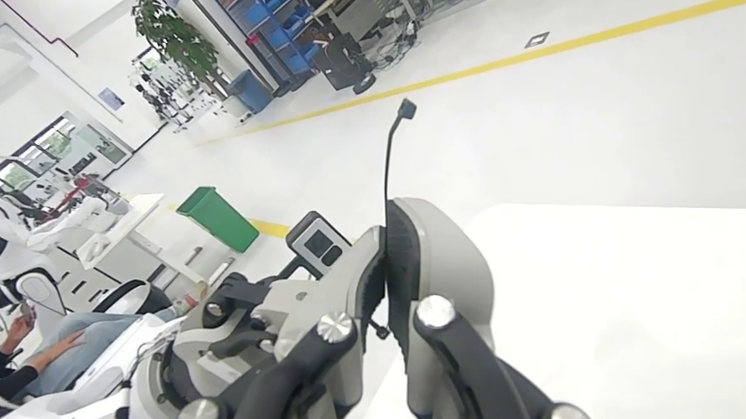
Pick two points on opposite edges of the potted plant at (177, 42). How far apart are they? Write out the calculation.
Actual size ≈ 56.1 cm
Edge pixels: (164, 59), (192, 25)
Size in the image = sqrt((192 - 164)^2 + (59 - 25)^2) = 44 px
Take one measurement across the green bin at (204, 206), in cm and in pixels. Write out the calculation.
Actual size ≈ 48.4 cm
Edge pixels: (190, 196), (254, 239)
Size in the image = sqrt((254 - 190)^2 + (239 - 196)^2) = 77 px
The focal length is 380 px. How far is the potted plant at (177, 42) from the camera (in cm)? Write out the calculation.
Depth = focal length * actual size / size in the image = 380 * 56.1 / 44 = 484.5 cm
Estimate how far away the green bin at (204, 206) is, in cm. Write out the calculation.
Depth = focal length * actual size / size in the image = 380 * 48.4 / 77 = 238.9 cm
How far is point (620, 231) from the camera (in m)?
0.436
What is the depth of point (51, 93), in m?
5.461
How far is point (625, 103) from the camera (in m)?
1.558
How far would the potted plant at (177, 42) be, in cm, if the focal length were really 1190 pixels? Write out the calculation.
Depth = focal length * actual size / size in the image = 1190 * 56.1 / 44 = 1517.2 cm
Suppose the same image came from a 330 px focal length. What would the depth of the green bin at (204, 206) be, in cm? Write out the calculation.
Depth = focal length * actual size / size in the image = 330 * 48.4 / 77 = 207.4 cm
